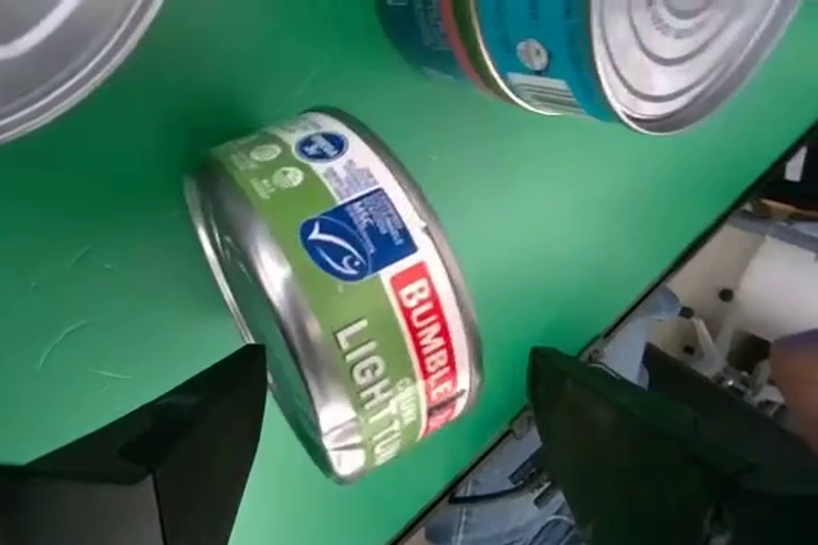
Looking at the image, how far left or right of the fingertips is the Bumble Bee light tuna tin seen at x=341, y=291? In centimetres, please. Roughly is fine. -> Left 1 cm.
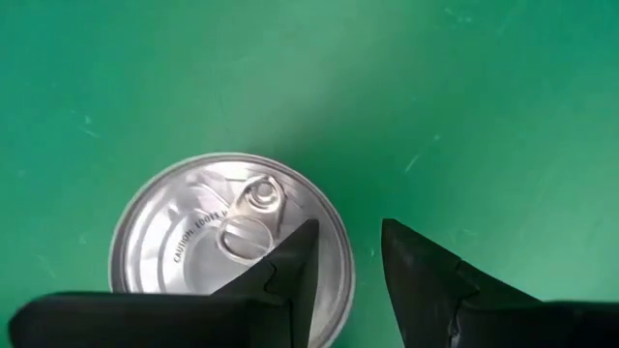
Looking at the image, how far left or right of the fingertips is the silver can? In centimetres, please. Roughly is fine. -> Left 4 cm.
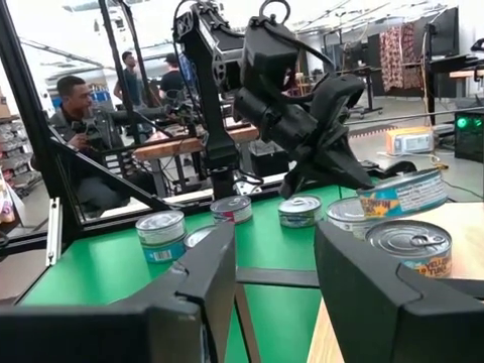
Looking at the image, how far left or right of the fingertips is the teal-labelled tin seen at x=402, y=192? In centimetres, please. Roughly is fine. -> Right 15 cm.
